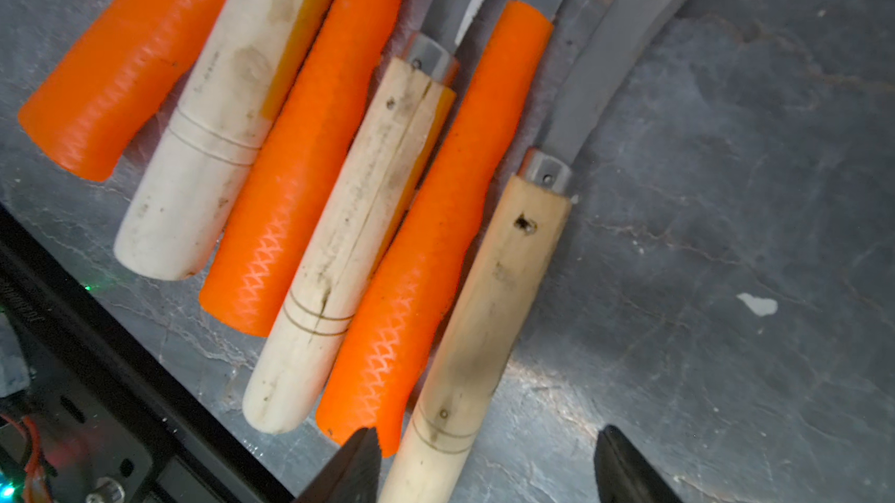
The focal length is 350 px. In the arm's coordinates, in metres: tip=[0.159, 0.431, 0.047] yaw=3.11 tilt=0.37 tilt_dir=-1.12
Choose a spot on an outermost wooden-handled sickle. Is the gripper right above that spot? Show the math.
Outermost wooden-handled sickle: at (478, 325)
Where the gripper would land: (507, 380)
Gap right in the picture ≈ -0.006 m
Gap up in the picture ≈ 0.028 m
Picture right, in the arm's axes = (cos(yaw), sin(yaw)) = (cos(3.11), sin(3.11)) = (-1.000, 0.032)
Picture up, in the arm's axes = (-sin(yaw), cos(yaw)) = (-0.032, -1.000)
Move = gap right × picture right + gap up × picture up = -0.006 × (-1.000, 0.032) + 0.028 × (-0.032, -1.000) = (0.005, -0.028) m
Target = tip + move = (0.159, 0.431) + (0.005, -0.028) = (0.164, 0.403) m
Length of the move = √(0.005² + (-0.028)²) = 0.028 m
Lined up (within 0.02 m)? 0.028 ≥ 0.02, so no
